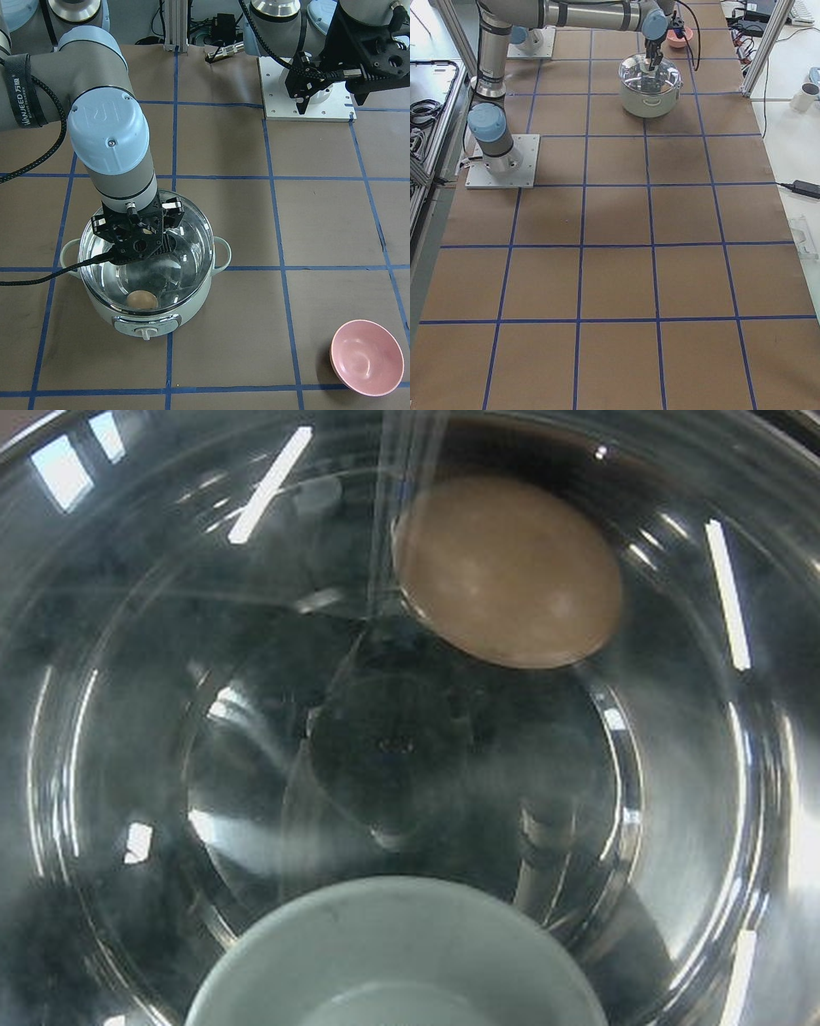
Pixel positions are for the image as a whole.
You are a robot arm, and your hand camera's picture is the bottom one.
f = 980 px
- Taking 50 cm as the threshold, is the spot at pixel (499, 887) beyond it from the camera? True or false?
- False
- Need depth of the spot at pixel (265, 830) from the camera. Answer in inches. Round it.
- 11 in
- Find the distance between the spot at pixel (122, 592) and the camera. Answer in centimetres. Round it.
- 22 cm
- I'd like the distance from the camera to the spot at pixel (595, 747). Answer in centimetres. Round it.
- 27 cm
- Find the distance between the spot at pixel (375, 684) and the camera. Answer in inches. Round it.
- 10 in
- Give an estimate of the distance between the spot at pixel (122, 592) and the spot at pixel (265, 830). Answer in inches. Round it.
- 3 in
